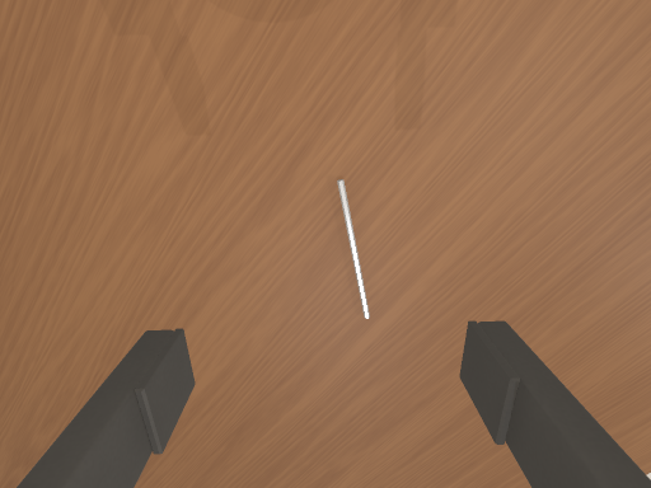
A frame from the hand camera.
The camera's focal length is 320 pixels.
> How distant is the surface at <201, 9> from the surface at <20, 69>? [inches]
3.2 in.
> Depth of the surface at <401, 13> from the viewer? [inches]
5.1 in.
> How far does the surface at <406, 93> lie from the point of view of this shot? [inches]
5.6 in.
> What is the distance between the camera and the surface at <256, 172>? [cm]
15.4 cm.
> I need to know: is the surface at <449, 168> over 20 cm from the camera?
No.
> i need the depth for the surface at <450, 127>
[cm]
14.8 cm.
